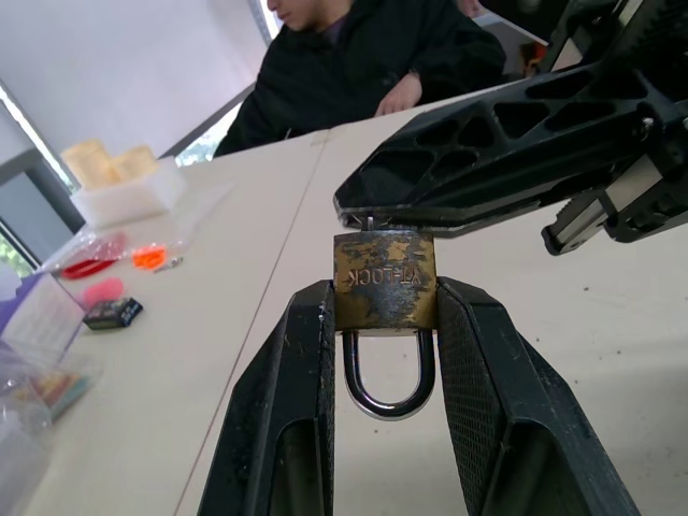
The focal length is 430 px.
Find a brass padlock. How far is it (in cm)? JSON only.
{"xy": [385, 274], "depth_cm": 9.2}
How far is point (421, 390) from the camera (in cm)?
10.0
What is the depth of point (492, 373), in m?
0.063
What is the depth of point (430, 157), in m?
0.096
